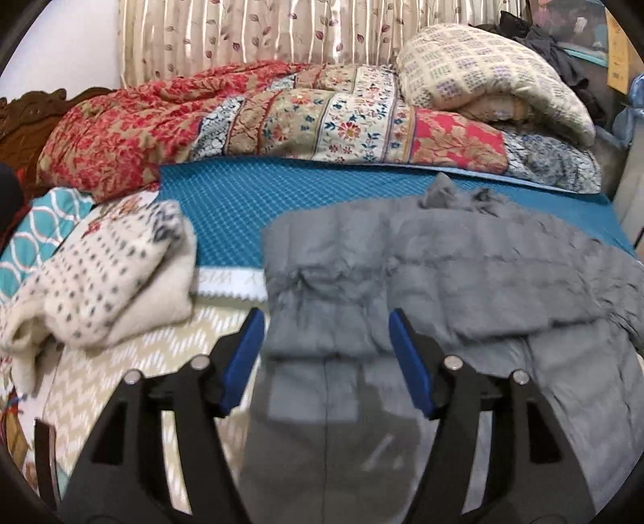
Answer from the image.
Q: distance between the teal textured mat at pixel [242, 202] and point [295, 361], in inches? 11.1 in
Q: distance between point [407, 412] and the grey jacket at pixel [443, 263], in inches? 5.0 in
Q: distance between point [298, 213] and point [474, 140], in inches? 16.7 in
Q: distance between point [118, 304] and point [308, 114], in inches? 17.6 in
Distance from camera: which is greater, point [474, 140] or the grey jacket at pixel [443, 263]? point [474, 140]
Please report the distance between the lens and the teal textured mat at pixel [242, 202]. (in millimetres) 382 mm
